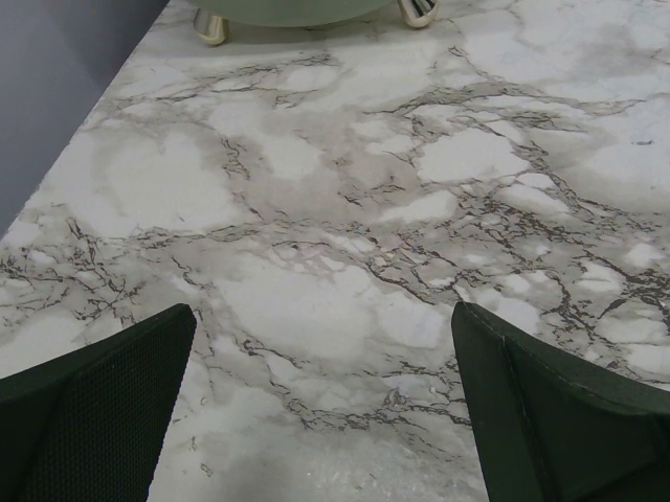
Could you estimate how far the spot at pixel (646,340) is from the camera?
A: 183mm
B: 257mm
A

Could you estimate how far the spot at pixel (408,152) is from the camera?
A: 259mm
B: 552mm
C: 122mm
A

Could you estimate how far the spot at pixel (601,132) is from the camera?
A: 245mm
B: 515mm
A

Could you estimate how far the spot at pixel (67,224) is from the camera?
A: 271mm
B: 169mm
A

